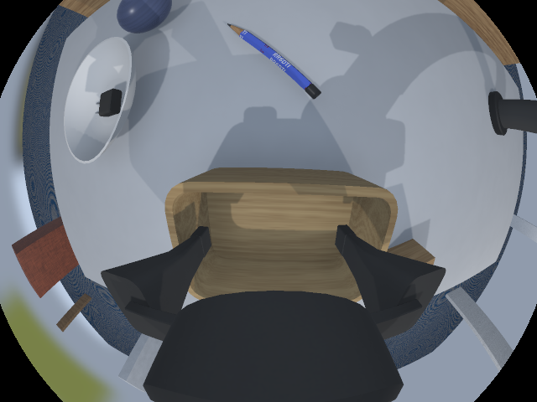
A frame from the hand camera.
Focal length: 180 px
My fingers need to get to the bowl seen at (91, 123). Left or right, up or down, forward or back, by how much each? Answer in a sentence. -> Measured from the fingertips in the gripper frame, the bowl seen at (91, 123) lies 24.7 cm to the left, 12.9 cm up and 3.6 cm forward.
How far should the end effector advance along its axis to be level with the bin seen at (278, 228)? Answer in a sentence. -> The bin seen at (278, 228) lies ahead of the gripper tips, along the gripper axis, by 4.1 cm.
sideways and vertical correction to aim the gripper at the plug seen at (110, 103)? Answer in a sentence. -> Lining the jaws up with the plug seen at (110, 103) requires a translation of 18.2 cm to the left and 13.8 cm up.
